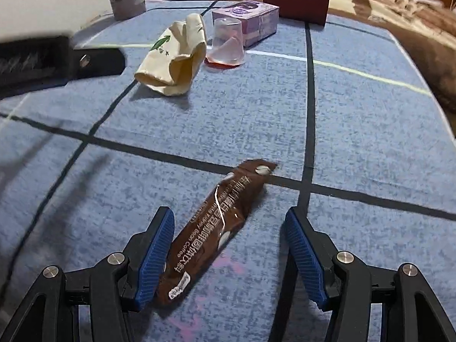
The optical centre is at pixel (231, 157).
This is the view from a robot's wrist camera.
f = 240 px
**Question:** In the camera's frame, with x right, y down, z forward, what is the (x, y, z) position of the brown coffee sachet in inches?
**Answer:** (-0.4, 1.5, 4.3)

